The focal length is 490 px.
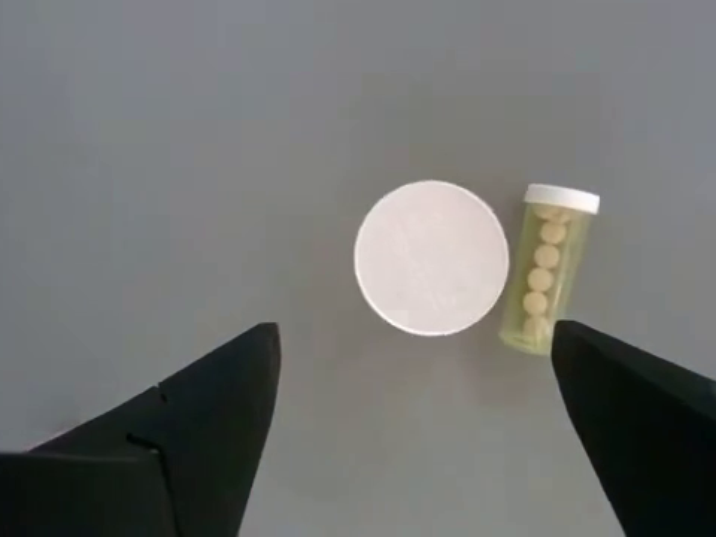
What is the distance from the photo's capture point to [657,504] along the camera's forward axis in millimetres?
74

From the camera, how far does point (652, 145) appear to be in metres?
0.184

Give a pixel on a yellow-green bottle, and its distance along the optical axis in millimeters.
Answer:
(551, 269), 187 millimeters

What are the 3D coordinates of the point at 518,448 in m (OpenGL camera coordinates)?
(0.068, -0.076, -0.200)

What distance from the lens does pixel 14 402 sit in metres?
0.244

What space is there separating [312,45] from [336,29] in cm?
1.2

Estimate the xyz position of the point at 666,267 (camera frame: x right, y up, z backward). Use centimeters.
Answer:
(12.3, 0.0, -18.5)

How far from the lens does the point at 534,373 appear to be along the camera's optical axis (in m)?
0.197

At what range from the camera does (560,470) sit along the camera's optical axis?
0.647 ft

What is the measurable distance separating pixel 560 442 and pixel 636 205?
4.01 inches

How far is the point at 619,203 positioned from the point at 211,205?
17.3 centimetres

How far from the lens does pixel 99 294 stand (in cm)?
23.1

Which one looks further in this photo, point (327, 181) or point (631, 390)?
point (327, 181)

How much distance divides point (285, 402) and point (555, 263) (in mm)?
130

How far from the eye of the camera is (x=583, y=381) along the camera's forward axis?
0.094 metres

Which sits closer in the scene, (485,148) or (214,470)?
(214,470)

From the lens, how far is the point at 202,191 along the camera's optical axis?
0.219 metres

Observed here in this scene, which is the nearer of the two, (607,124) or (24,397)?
(607,124)
